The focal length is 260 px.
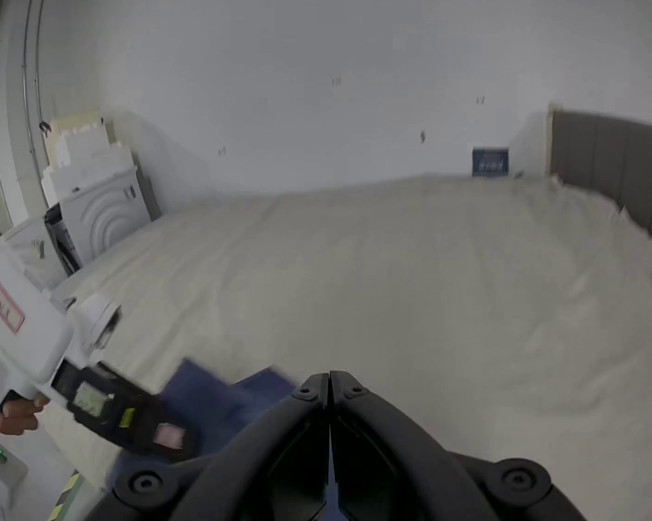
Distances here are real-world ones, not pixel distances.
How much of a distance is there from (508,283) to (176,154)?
5.298 feet

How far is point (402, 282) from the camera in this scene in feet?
1.401

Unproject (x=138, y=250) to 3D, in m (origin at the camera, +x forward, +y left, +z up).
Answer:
(0.834, 0.708, 0.039)

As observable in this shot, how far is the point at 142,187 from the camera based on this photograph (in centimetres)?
134.0

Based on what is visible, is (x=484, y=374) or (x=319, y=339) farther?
(x=319, y=339)

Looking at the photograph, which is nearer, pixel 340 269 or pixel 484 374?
pixel 484 374

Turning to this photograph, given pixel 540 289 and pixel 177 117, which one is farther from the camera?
pixel 177 117

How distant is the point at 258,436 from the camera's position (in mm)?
61

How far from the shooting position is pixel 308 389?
90 millimetres

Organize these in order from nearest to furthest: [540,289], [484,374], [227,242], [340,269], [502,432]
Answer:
[502,432], [484,374], [540,289], [340,269], [227,242]

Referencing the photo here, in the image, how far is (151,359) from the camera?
350mm

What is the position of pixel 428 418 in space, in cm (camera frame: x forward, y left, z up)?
(22.8, -10.5, -16.5)

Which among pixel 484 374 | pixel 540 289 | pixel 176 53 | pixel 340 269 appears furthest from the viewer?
pixel 176 53

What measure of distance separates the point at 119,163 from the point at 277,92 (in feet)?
3.338

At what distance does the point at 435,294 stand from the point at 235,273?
0.400 meters

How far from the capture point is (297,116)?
1062 millimetres

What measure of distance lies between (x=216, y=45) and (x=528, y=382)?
1.589m

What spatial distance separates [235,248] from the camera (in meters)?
0.670

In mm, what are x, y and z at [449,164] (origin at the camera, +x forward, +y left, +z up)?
(1016, -534, 421)

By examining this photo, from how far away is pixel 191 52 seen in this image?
964 millimetres

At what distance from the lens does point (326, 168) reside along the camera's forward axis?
1.157 m

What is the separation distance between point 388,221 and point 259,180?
843mm

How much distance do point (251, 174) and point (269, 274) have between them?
90.0cm
